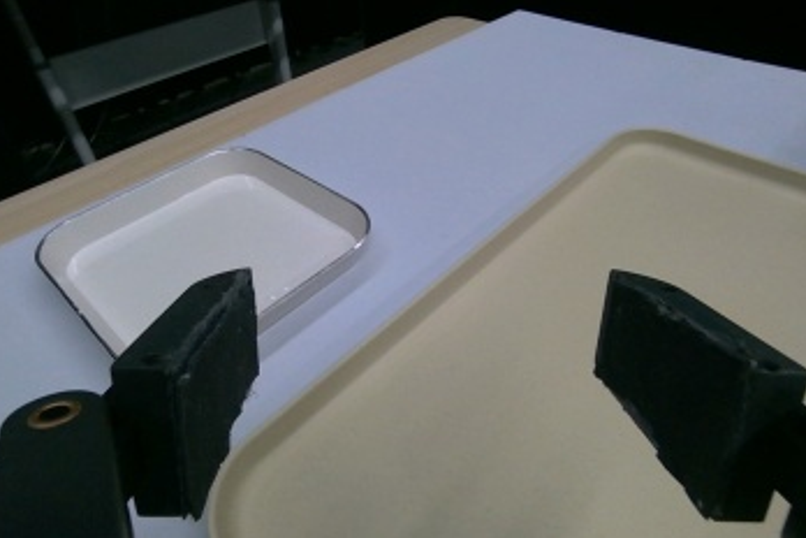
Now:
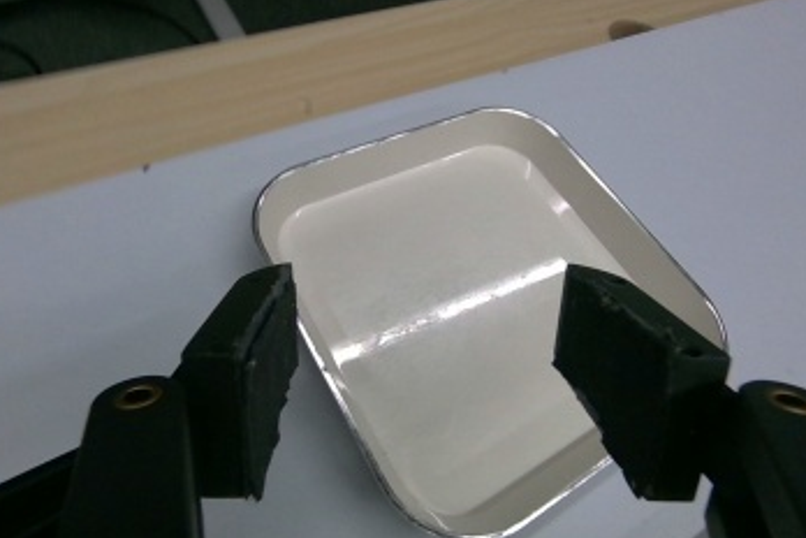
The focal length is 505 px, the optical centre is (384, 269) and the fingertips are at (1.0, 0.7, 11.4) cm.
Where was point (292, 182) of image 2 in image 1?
[72, 228]
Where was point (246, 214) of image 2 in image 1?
[33, 260]
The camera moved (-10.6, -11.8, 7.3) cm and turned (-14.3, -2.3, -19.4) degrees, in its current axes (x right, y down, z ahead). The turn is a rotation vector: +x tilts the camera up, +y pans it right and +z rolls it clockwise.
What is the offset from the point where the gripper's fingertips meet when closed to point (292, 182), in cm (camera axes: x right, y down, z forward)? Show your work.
In image 1: (72, 228)
Lens distortion: small
With the camera's turn undone = (72, 228) rotated by (14.3, 2.3, 19.4) degrees = (130, -6)
Parallax in y = -6 - 182 = -188 px
Pixels from centre = -6 - 269 = -275 px
Depth = (focal length · move down - pixels from centre · move ahead) / parallax = (505 · (-11.8) - (-275) · 7.3) / (-188) = (-5959 - (-2007.5)) / (-188) = -3951.5 / (-188) = 21.0 cm
Right of the camera = (x - centre x) · depth / focal length = (292 - 384) · 21.0 / 505 = -3.8 cm
Down from the camera = (y - centre y) · depth / focal length = (182 - 269) · 21.0 / 505 = -3.6 cm
From the fingertips = (right, down, depth) - fingertips = (-3.8, -3.6, 21.0) - (1.0, 0.7, 11.4) = (-4.8, -4.3, 9.6) cm
Would closing now pinch that exact spot? no
